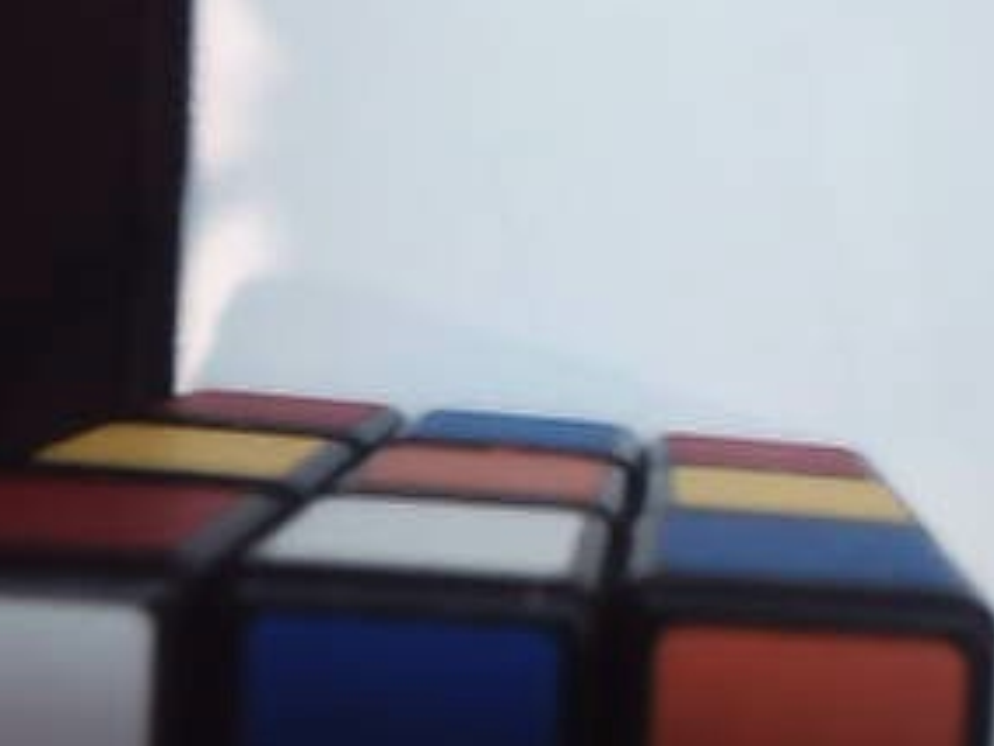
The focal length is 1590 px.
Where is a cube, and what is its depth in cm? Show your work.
Pixel: (414, 632)
Edges: (237, 711), (586, 727)
Span in the image = sqrt((586 - 237)^2 + (727 - 711)^2) = 349 px
Actual span ≈ 1.7 cm
Distance = focal length * actual span / span in the image = 1590 * 1.7 / 349 = 7.7 cm
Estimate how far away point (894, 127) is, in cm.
13.1
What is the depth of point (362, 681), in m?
0.077
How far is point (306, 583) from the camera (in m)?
0.077
